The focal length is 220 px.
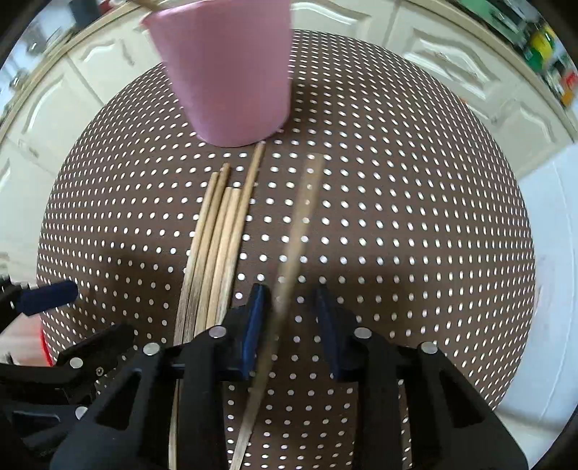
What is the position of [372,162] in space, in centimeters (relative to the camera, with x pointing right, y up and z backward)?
(5.6, 4.8, -13.5)

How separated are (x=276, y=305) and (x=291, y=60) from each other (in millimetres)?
214

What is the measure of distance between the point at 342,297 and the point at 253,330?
0.05 metres

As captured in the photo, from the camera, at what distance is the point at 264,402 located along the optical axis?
0.320ft

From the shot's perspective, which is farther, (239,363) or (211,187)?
(211,187)

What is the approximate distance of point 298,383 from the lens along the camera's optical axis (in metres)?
0.10

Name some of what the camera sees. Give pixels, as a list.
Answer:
- pink cup (227,76)

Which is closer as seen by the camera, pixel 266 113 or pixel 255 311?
pixel 255 311

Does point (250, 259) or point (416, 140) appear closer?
point (250, 259)

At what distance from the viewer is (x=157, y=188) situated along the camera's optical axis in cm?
13.1

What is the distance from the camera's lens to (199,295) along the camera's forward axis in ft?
0.37

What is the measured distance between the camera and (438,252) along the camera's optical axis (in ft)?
0.39

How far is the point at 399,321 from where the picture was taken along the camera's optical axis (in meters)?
0.11

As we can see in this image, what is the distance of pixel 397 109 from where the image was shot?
15.1 cm

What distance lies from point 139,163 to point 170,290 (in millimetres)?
101

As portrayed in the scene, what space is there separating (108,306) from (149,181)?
0.305 ft

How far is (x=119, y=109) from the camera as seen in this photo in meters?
0.16

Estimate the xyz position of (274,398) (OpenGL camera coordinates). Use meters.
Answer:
(-0.008, -0.089, -0.098)
